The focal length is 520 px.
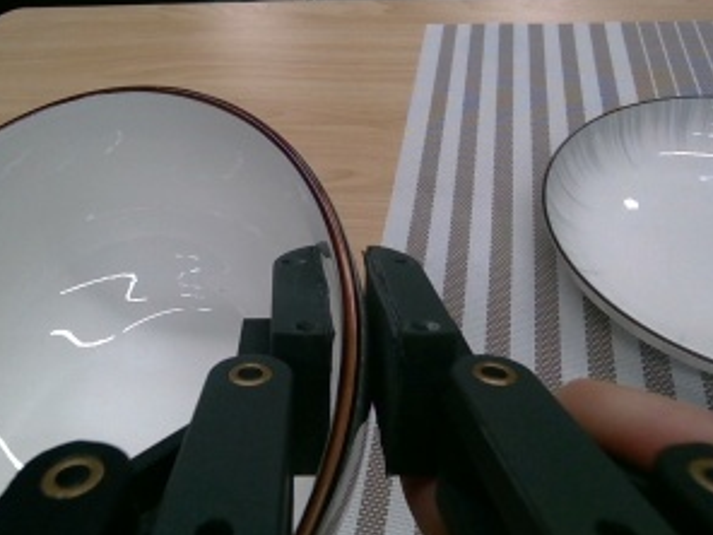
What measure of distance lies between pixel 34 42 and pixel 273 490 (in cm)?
63.3

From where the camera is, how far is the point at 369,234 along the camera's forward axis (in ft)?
1.026

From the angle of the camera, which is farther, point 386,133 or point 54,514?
point 386,133

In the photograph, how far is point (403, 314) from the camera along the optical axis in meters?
0.082

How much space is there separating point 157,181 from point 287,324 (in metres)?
0.104

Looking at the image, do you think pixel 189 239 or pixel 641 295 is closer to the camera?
pixel 189 239

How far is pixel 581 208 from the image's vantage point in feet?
0.982

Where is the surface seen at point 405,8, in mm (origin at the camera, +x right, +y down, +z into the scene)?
(44, -238, 484)

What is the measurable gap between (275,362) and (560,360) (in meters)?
0.214

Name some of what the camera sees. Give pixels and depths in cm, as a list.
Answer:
- white bowl [80,321]: 16.8 cm
- striped grey placemat [499,128]: 36.4 cm
- white plate [694,239]: 28.7 cm

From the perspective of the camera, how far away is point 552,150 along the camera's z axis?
0.347 meters

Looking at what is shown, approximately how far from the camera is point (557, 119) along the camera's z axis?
36.6 cm

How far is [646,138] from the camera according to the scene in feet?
1.055

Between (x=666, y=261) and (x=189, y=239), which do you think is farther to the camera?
(x=666, y=261)

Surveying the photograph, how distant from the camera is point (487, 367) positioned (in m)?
0.075

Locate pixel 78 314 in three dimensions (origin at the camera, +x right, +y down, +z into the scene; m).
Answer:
(-0.095, 0.016, 0.168)

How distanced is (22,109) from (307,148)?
0.279 metres

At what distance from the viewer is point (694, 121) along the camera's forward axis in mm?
318
